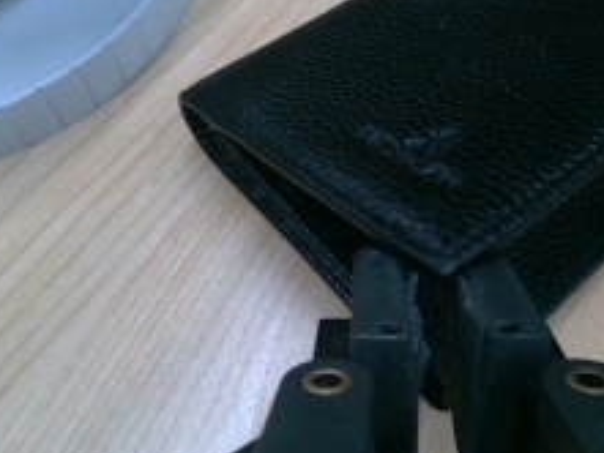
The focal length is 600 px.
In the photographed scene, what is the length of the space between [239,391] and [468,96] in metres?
0.078

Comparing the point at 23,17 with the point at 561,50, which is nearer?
the point at 561,50

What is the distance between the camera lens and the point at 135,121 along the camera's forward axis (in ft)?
0.536

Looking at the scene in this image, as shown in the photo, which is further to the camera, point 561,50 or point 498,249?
point 561,50

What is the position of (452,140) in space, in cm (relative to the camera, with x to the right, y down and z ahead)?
(2.5, -1.4, 9.9)

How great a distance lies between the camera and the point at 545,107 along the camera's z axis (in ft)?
0.333

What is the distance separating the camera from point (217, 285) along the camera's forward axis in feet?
0.465

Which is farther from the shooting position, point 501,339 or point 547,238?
point 547,238

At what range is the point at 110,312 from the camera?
0.456 ft

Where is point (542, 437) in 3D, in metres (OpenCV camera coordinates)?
(0.029, 0.026, 0.068)

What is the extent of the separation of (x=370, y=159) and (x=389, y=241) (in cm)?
1.7

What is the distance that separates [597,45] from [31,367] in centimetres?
13.8

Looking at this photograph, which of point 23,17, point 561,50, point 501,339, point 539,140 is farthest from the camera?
point 23,17

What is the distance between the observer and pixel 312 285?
14.1 centimetres

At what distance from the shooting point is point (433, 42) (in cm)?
12.5

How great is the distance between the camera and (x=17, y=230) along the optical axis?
149 millimetres

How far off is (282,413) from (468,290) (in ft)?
0.104

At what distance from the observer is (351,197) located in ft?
0.312

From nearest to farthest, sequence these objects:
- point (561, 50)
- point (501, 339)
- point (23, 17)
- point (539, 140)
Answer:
point (501, 339)
point (539, 140)
point (561, 50)
point (23, 17)

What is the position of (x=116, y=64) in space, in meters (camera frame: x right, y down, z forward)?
(-0.048, -0.042, 0.162)

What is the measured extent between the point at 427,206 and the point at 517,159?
1.8 cm

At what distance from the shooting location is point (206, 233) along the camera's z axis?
14.8 centimetres

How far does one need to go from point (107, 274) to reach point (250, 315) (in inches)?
1.38
